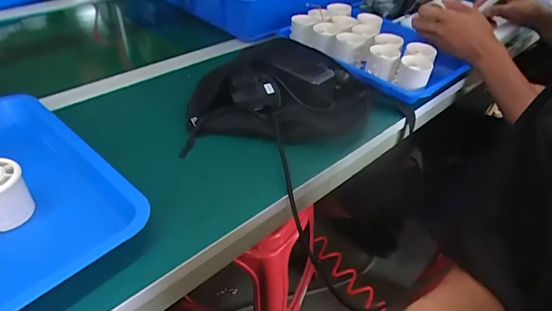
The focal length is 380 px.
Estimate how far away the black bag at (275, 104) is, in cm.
57.7
